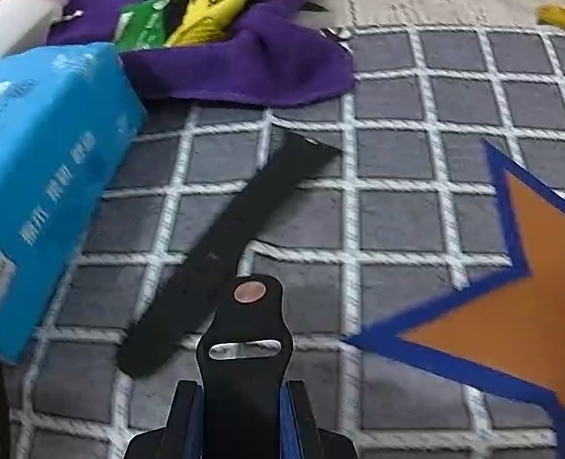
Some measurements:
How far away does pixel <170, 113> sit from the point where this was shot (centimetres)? 25.2
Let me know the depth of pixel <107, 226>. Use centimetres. 20.9
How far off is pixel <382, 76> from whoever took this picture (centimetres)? 24.6
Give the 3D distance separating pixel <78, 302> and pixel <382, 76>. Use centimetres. 19.4
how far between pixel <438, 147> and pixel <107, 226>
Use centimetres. 16.2
